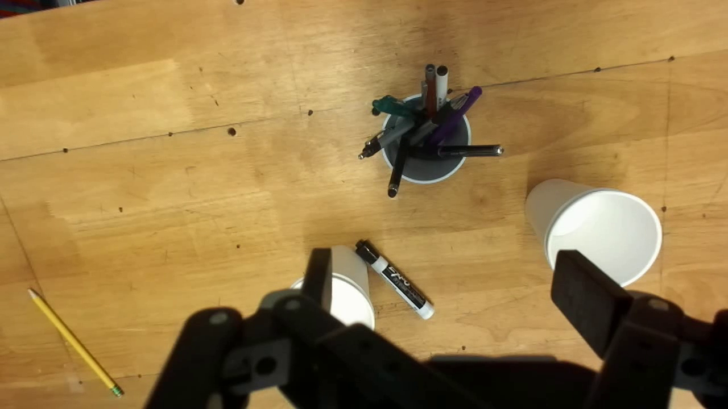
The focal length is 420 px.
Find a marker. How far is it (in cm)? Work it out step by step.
Position in the image: (367, 253)
Edge pixels: (357, 242), (431, 315)
Size in the image = √((431 − 357)² + (315 − 242)²) = 104 px
Actual size ≈ 12.3 cm
Depth = focal length × actual size ÷ size in the image = 420 × 12.3 ÷ 104 = 49.7 cm
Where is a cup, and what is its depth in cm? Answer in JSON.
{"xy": [595, 220], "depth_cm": 42.0}
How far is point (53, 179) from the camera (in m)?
0.490
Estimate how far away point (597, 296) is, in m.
0.131
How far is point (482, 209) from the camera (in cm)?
46.3
